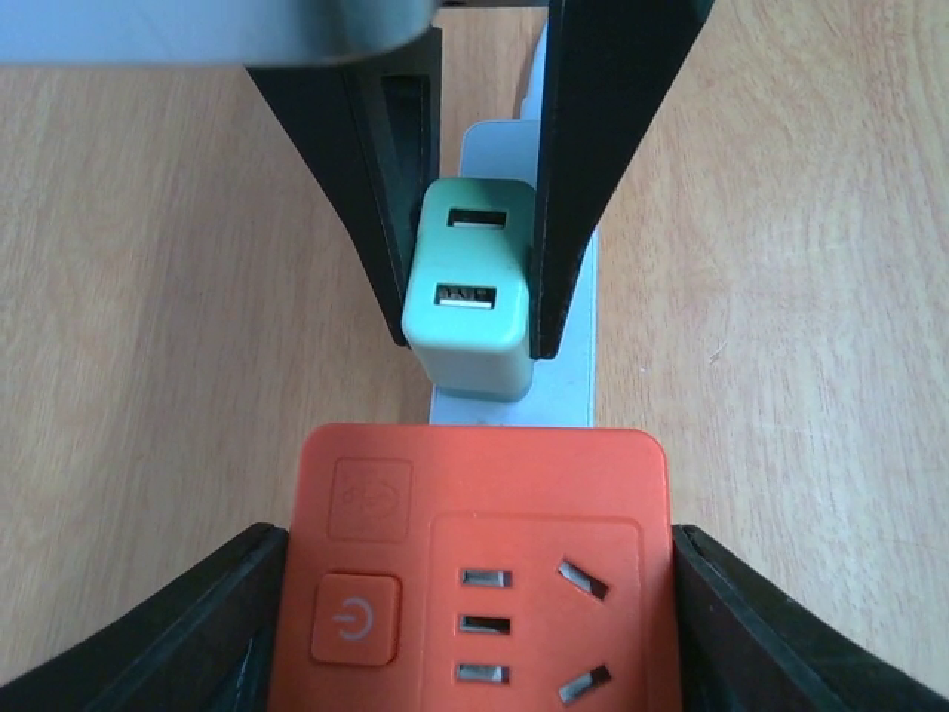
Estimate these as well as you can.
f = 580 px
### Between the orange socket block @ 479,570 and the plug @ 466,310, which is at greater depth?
the plug

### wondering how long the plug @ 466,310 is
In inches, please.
2.1 in

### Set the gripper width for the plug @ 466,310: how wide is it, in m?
0.024 m

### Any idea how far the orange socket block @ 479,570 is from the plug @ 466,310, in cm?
5.1 cm

